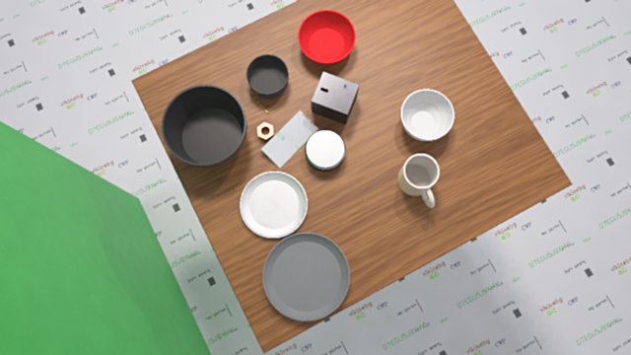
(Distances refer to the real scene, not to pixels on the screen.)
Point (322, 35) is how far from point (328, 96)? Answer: Approx. 18 cm.
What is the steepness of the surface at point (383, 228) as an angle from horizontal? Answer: Approx. 0°.
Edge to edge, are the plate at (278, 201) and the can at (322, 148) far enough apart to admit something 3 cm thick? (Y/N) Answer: Y.
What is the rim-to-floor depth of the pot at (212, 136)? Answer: Approx. 8 cm.
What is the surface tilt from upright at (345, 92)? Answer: Approx. 90°.
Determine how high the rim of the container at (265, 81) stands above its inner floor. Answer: Approx. 4 cm.
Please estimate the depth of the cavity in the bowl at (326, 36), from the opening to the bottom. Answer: Approx. 4 cm.
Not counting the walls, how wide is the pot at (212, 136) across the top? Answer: Approx. 16 cm.
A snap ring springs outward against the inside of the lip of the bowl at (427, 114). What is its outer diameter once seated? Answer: Approx. 10 cm.
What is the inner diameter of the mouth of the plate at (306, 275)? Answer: Approx. 17 cm.
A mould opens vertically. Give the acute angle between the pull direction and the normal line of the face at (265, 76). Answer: Approx. 0°.
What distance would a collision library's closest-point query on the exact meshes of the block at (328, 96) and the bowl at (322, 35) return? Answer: Approx. 3 cm.
